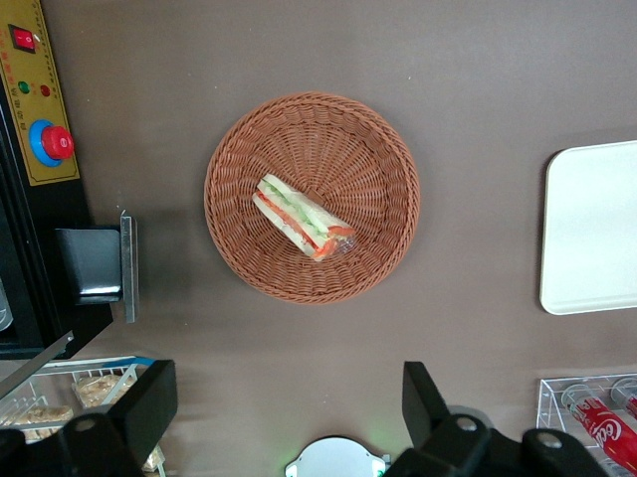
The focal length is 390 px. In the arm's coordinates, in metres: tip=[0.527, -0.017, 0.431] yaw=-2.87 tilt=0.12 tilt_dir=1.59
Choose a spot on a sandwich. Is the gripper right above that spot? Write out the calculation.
Sandwich: at (301, 216)
Going straight down, the gripper lands at: (317, 211)
Gap right in the image ≈ -0.021 m
Gap up in the image ≈ -0.005 m
Image right, in the arm's axes = (cos(yaw), sin(yaw)) = (cos(-2.87), sin(-2.87)) = (-0.963, -0.268)
Image up, in the arm's axes = (-sin(yaw), cos(yaw)) = (0.268, -0.963)
Move = gap right × image right + gap up × image up = -0.021 × (-0.963, -0.268) + (-0.005) × (0.268, -0.963) = (0.019, 0.010) m
New position = tip + move = (0.527, -0.017) + (0.019, 0.010) = (0.546, -0.007) m
Length of the move = √(0.019² + 0.010²) = 0.021 m
Lined up (within 0.02 m)? 0.021 ≥ 0.02, so no
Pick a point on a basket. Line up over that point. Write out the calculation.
Basket: at (367, 160)
Going straight down, the gripper lands at: (317, 211)
Gap right in the image ≈ 0.069 m
Gap up in the image ≈ 0.058 m
Image right, in the arm's axes = (cos(yaw), sin(yaw)) = (cos(-2.87), sin(-2.87)) = (-0.963, -0.268)
Image up, in the arm's axes = (-sin(yaw), cos(yaw)) = (0.268, -0.963)
Move = gap right × image right + gap up × image up = 0.069 × (-0.963, -0.268) + 0.058 × (0.268, -0.963) = (-0.051, -0.074) m
New position = tip + move = (0.527, -0.017) + (-0.051, -0.074) = (0.476, -0.091) m
Length of the move = √((-0.051)² + (-0.074)²) = 0.090 m
Lined up before moving (within 0.02 m)? 0.090 ≥ 0.02, so no
